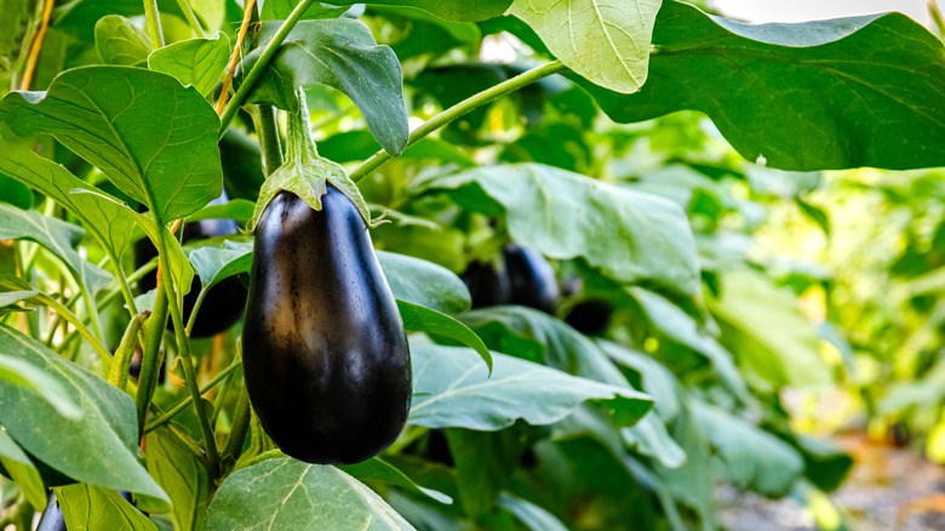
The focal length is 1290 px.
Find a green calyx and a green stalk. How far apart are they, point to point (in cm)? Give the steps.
Green calyx: at (305, 171), depth ≈ 70.8 cm
Green stalk: at (187, 359), depth ≈ 74.8 cm
Gap across the image ≈ 12.9 cm
Depth gap = 74.8 − 70.8 = 4.0 cm
Total distance = √(gap across the image² + depth gap²) = √(12.9² + 4.0²) = 13.5 cm
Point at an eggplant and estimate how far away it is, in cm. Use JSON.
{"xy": [322, 335], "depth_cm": 66.6}
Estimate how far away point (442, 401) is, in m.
0.95
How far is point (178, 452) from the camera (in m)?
0.79
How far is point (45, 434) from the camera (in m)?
0.62
